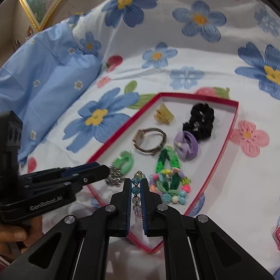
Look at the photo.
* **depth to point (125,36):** 0.437m
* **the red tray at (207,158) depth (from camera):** 0.186m
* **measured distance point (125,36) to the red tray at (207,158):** 0.556m
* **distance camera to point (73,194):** 0.103m
